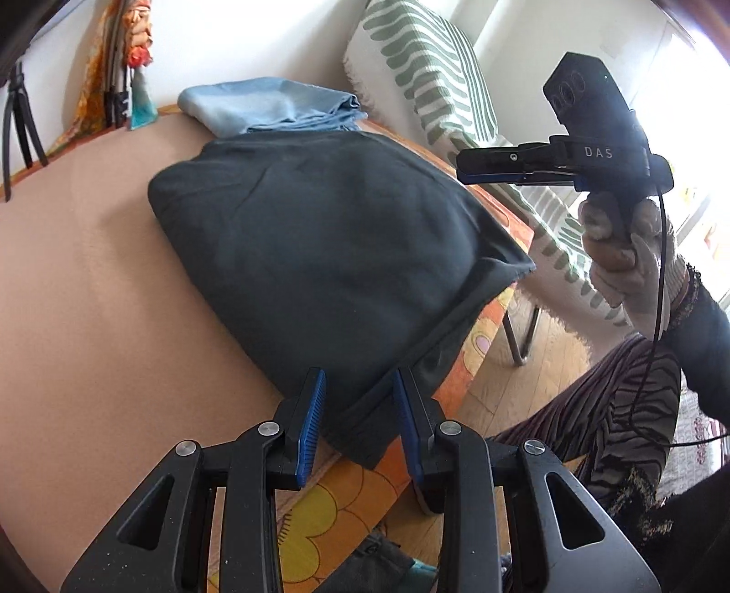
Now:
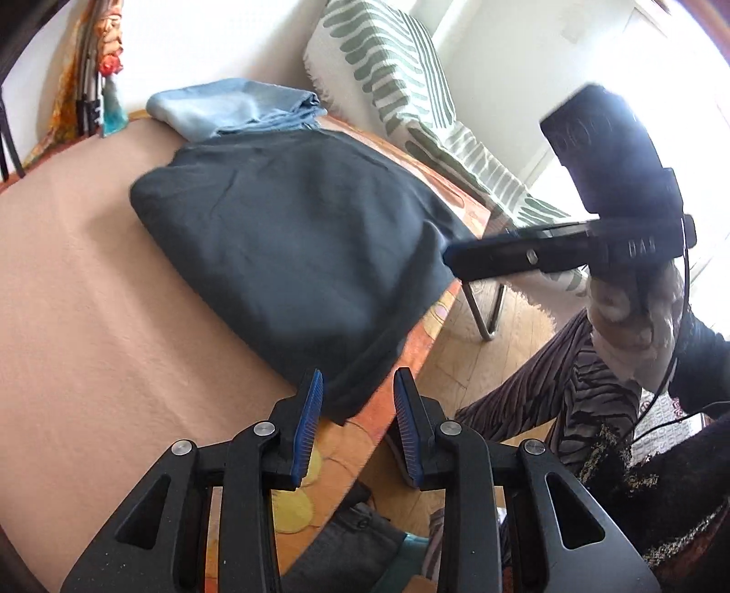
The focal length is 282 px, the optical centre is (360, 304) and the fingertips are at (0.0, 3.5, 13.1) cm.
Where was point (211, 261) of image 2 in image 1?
[228, 269]
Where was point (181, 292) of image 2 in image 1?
[192, 302]
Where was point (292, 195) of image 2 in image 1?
[327, 199]
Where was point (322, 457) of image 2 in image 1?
[337, 507]
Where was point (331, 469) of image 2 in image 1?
[345, 519]
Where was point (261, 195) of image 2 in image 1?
[291, 198]
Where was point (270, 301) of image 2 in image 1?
[291, 317]
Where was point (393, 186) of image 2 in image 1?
[439, 196]
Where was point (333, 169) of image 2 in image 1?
[374, 173]
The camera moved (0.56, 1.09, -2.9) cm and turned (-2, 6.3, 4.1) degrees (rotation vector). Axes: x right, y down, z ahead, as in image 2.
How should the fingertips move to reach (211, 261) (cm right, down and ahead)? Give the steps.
Match in image 1: (228, 269)
Lens distortion: too large to triangulate
Estimated depth ≈ 17.0 cm
Right of the camera ≈ -10.0 cm
Down from the camera ≈ -2.9 cm
From the fingertips = (right, down, depth) − fingertips = (-10.0, -2.9, 17.0) − (0.0, 3.5, 13.1) = (-10.0, -6.4, 3.9) cm
Would closing now pinch that exact spot? no
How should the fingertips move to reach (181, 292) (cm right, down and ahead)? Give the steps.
Match in image 1: (192, 302)
Lens distortion: too large to triangulate
Estimated depth ≈ 18.0 cm
Right of the camera ≈ -13.3 cm
Down from the camera ≈ -0.9 cm
From the fingertips = (right, down, depth) − fingertips = (-13.3, -0.9, 18.0) − (0.0, 3.5, 13.1) = (-13.3, -4.4, 4.9) cm
Would closing now pinch that exact spot? no
